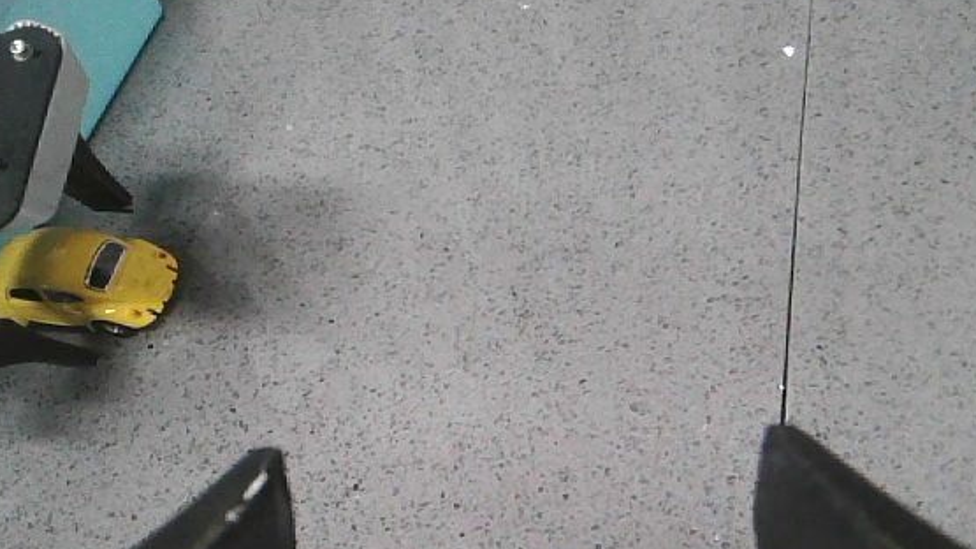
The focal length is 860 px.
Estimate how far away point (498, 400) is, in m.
0.36
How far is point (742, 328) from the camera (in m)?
0.36
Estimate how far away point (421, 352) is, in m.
0.38
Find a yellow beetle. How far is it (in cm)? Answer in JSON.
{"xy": [57, 275], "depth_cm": 40.6}
